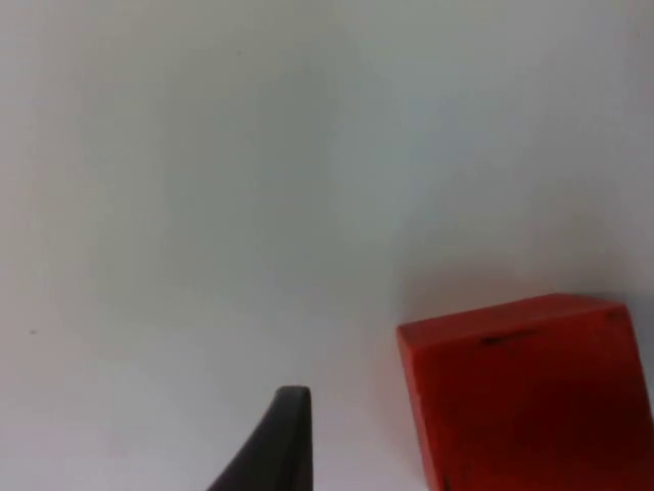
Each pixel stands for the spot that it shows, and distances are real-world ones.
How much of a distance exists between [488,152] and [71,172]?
0.13 metres

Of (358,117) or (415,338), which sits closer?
(415,338)

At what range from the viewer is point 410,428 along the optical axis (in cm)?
18.4

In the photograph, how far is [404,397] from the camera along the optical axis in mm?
185

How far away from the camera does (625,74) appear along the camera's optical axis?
18.6 centimetres

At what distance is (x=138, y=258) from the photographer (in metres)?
0.19

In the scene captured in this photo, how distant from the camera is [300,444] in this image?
94 millimetres

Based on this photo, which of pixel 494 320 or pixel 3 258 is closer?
pixel 494 320

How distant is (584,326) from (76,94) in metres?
0.16

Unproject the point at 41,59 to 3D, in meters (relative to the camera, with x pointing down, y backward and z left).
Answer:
(-0.060, -0.193, 0.088)

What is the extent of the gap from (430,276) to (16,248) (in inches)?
4.90

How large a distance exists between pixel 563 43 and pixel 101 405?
0.571 feet

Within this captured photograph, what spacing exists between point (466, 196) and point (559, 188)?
2.7cm

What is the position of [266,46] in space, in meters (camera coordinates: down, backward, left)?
(-0.064, -0.190, 0.020)

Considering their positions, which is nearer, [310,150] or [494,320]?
[494,320]

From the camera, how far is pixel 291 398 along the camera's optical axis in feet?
0.36

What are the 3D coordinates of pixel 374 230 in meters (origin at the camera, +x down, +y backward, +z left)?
(-0.008, -0.187, -0.013)

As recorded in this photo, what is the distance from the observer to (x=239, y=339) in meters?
0.19

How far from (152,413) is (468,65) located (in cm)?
14.0

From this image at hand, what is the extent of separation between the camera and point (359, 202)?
187 mm

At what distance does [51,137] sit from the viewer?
0.19 m
